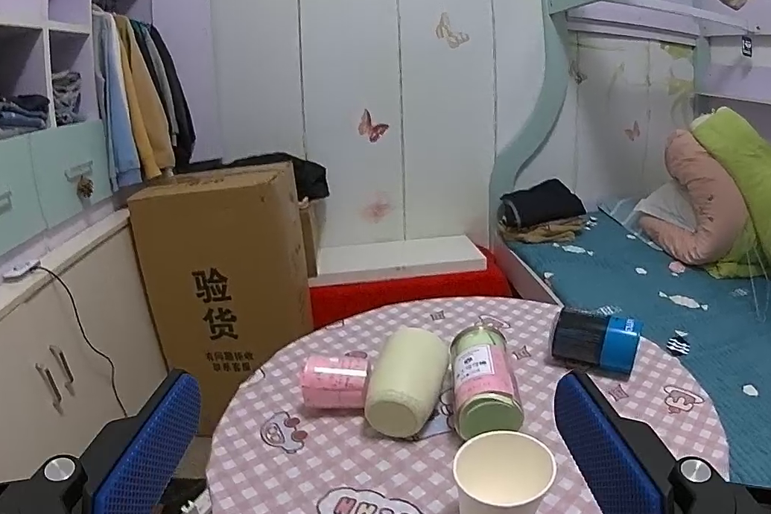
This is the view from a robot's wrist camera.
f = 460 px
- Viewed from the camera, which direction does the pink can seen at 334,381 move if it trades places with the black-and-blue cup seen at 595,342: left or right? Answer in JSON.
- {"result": "right"}
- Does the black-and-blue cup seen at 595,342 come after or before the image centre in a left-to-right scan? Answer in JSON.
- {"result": "after"}
